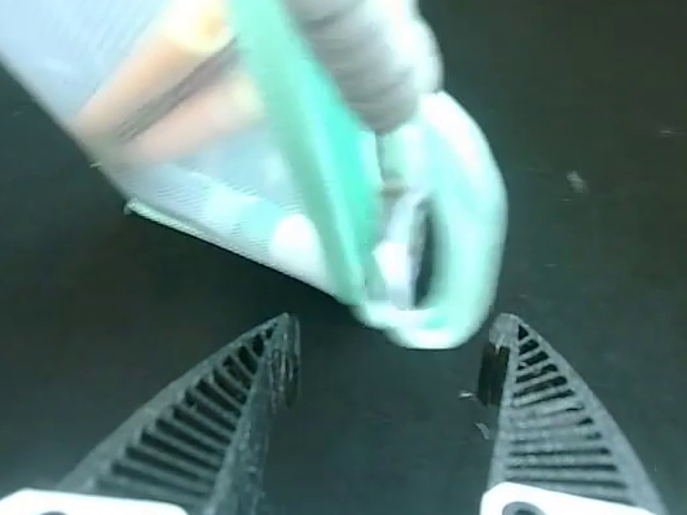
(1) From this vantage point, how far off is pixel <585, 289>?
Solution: approx. 0.241 meters
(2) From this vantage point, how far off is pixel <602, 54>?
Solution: approx. 0.323 meters
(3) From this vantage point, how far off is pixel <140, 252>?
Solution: approx. 0.254 meters
